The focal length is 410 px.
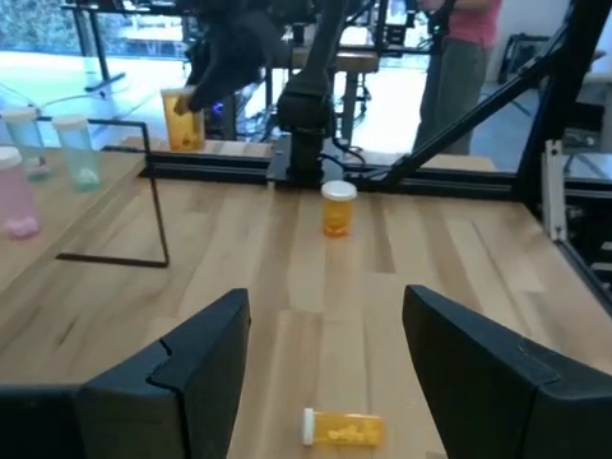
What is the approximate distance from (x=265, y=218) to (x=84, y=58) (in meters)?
4.49

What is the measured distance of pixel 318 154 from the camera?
679 mm

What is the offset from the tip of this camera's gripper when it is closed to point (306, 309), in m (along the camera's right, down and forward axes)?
(-0.005, 0.067, 0.343)

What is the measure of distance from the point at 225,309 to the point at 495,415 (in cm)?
5.4

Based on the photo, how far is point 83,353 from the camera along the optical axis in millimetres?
382

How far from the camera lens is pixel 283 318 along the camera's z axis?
1.441ft

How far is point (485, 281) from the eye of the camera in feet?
1.67

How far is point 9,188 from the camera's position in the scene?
0.27m

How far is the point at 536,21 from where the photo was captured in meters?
3.72

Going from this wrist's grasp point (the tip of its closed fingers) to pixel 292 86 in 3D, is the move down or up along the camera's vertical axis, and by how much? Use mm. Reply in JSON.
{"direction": "up", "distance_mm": 234}

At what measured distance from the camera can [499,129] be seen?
10.337ft

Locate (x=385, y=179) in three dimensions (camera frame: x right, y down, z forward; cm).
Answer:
(13.0, -8.3, 69.0)

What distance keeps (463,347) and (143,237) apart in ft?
1.76

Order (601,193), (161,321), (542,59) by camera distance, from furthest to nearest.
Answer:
(601,193), (542,59), (161,321)

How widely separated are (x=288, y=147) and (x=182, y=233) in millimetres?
313

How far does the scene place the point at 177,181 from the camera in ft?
2.29

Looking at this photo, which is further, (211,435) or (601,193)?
(601,193)

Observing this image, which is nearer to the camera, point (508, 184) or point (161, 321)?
point (161, 321)

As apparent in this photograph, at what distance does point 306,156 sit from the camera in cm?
67.7

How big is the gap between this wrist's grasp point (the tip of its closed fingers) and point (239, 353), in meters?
0.03

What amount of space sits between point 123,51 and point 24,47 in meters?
1.07

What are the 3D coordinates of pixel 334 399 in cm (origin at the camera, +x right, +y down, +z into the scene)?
(2.4, 14.8, 35.8)

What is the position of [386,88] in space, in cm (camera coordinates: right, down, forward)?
(65.9, -115.5, 342.4)

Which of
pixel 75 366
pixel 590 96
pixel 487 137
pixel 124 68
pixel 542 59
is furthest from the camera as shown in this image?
pixel 124 68

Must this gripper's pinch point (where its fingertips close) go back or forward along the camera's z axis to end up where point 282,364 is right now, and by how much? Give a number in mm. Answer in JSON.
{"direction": "forward", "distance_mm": 277}

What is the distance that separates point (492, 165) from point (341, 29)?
0.38 m

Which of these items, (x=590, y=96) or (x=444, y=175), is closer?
(x=444, y=175)
